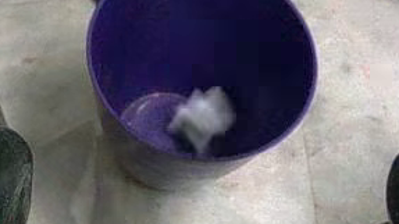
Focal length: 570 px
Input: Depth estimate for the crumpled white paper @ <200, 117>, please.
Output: The crumpled white paper @ <200, 117> sits about 0.850 meters away.
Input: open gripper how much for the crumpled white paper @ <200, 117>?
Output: Close to 0.089 meters.
